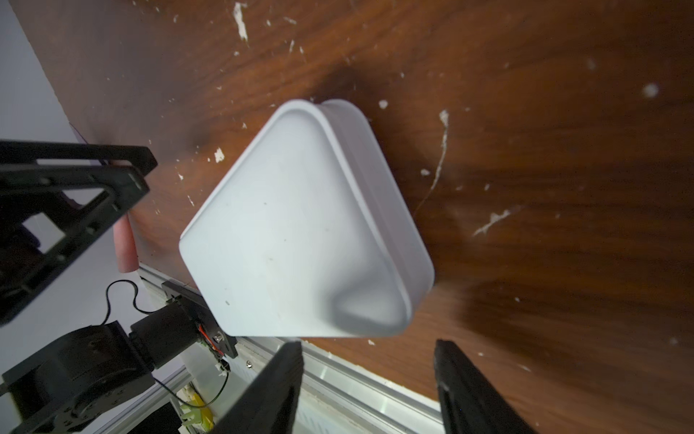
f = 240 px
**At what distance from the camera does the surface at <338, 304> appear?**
10 centimeters.

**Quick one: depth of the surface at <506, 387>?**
11 centimeters.

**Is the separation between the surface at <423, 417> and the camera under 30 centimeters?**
Yes.

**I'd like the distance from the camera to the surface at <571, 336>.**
9 centimeters.

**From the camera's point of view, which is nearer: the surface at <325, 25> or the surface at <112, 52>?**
The surface at <325, 25>.

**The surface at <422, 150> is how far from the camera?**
9 centimeters.

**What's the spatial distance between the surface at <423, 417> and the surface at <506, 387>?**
6 centimeters.

